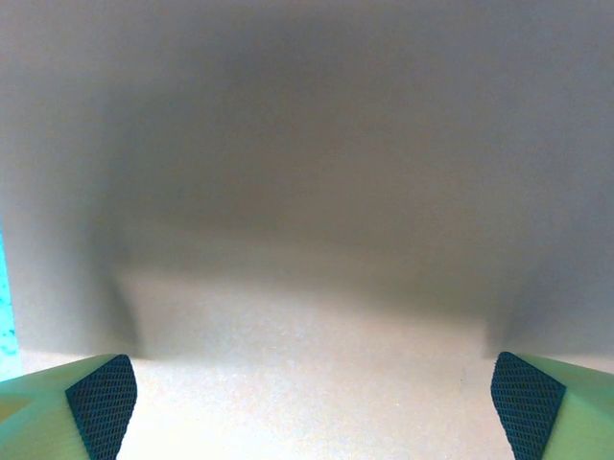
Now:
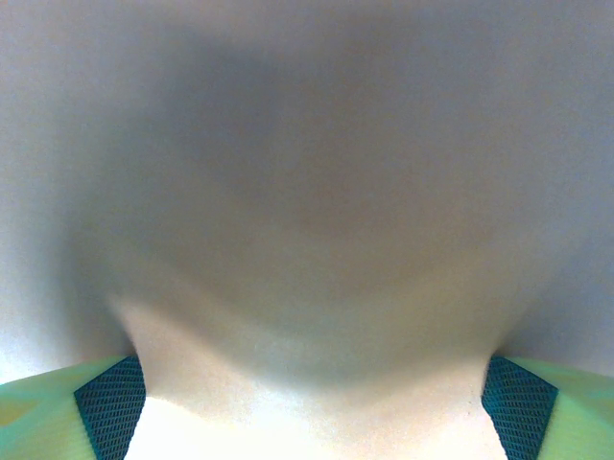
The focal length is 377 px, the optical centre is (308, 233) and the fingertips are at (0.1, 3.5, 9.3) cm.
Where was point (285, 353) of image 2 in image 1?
[289, 326]
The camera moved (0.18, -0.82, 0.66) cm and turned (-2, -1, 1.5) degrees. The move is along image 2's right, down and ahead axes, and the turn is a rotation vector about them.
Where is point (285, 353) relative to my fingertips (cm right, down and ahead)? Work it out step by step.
In image 1: (289, 326)
Lens distortion: small
With the camera's turn undone = (289, 326) rotated by (2, 1, -1.5) degrees = (298, 312)
Shift in y = 312 − 353 = -41 px
Pixels from centre = 312 − 233 = 79 px
Depth = (focal length × move down − pixels from centre × move ahead) ÷ shift = (377 × (-0.82) − 79 × 0.66) ÷ (-41) = (-309.14 − 52.14) ÷ (-41) = -361.28 ÷ (-41) = 8.8 cm
Right of the camera = (x − centre x) × depth ÷ focal length = (285 − 308) × 8.8 ÷ 377 = -0.5 cm
Down from the camera = (y − centre y) × depth ÷ focal length = (353 − 233) × 8.8 ÷ 377 = 2.8 cm
From the fingertips = (right, down, depth) − fingertips = (-0.5, 2.8, 8.8) − (0.1, 3.5, 9.3) = (-0.6, -0.7, -0.5) cm
Is that point where the fingertips would close? yes
